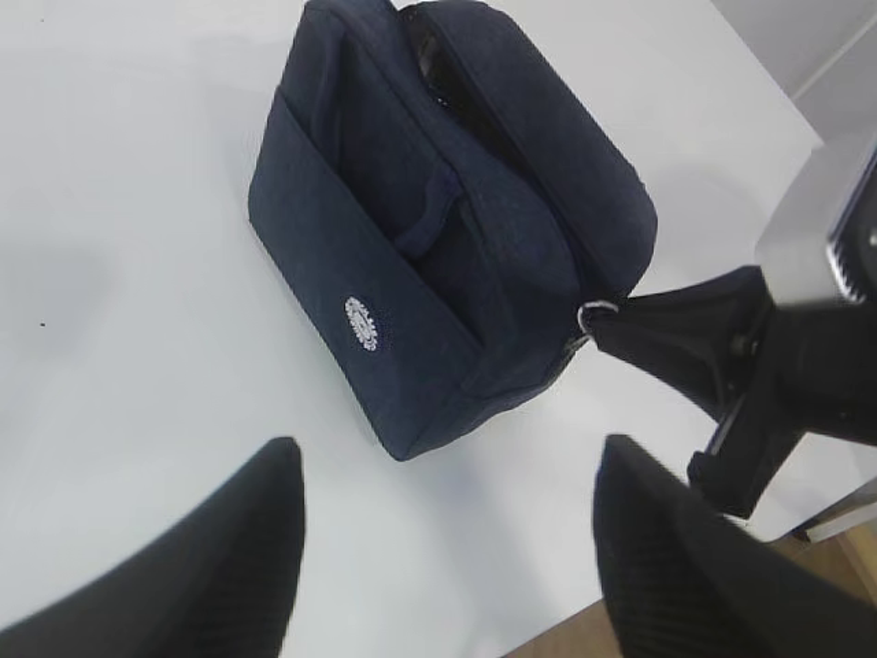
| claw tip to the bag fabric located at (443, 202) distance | 19 cm |
